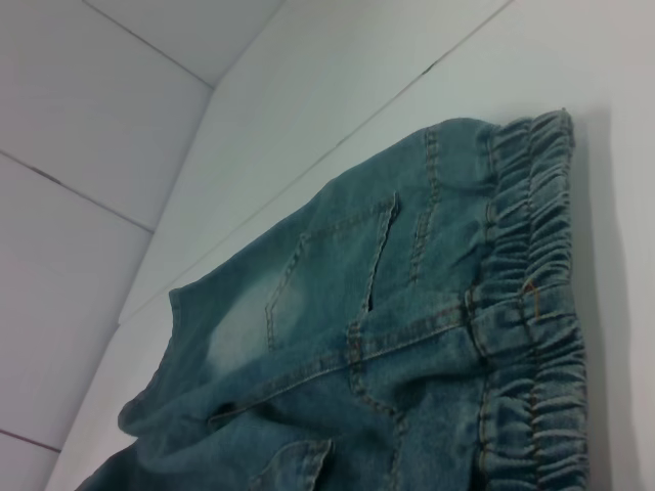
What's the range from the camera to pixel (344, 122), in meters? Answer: 0.575
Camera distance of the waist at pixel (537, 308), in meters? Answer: 0.237
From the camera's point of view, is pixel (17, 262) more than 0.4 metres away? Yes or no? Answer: Yes.
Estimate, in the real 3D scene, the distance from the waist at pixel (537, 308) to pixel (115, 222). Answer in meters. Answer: 0.933
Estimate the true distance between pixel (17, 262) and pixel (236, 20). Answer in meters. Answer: 0.547
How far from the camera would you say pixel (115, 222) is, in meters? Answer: 1.053
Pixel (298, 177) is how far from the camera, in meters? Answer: 0.609
